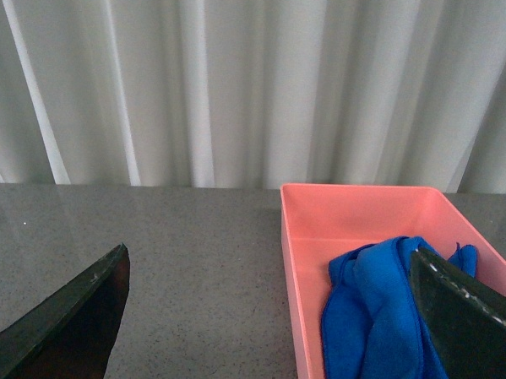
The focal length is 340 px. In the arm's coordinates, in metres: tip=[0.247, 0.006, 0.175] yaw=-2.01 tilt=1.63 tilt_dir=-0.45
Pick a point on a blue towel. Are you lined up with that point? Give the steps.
Blue towel: at (379, 312)
Spot straight below the gripper: below the image
Error right in the image: about 0.153 m
Error up in the image: about 0.196 m
Image right, in the arm's axes = (cos(yaw), sin(yaw)) = (cos(-2.01), sin(-2.01)) = (-0.425, -0.905)
Image up, in the arm's axes = (-sin(yaw), cos(yaw)) = (0.905, -0.425)
Move = error right * image right + error up * image up = 0.153 * (-0.425, -0.905) + 0.196 * (0.905, -0.425) = (0.112, -0.222) m
Target = tip + move = (0.247, 0.006) + (0.112, -0.222) = (0.359, -0.216) m
Distance to move = sqrt(0.112^2 + (-0.222)^2) = 0.249 m
Lined up (within 0.02 m)? 0.249 >= 0.02, so no
